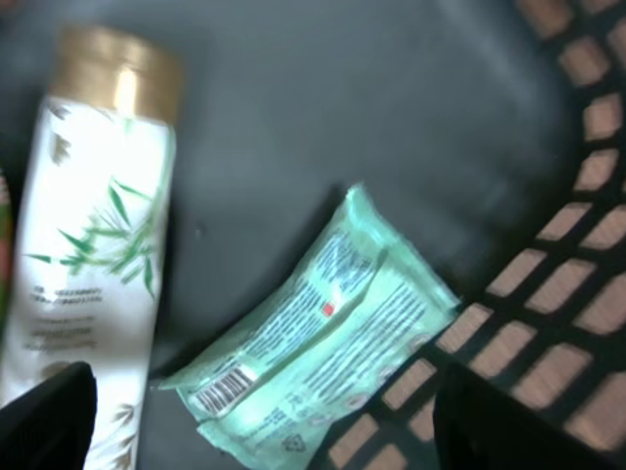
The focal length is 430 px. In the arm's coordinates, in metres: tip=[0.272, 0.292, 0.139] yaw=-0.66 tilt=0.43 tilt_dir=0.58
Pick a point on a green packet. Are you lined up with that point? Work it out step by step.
Green packet: at (304, 359)
Spot straight below the gripper: (223, 291)
Offset right in the picture ≈ 0.033 m
Offset up in the picture ≈ -0.023 m
Picture right, in the arm's axes = (cos(yaw), sin(yaw)) = (cos(-0.66), sin(-0.66)) = (0.790, -0.613)
Picture up, in the arm's axes = (-sin(yaw), cos(yaw)) = (0.613, 0.790)
Move = offset right × picture right + offset up × picture up = 0.033 × (0.790, -0.613) + (-0.023) × (0.613, 0.790) = (0.012, -0.038) m
Goal = tip + move = (0.272, 0.292) + (0.012, -0.038) = (0.284, 0.254) m
Distance to move = √(0.012² + (-0.038)²) = 0.040 m
Lined up (within 0.02 m)? 0.040 ≥ 0.02, so no
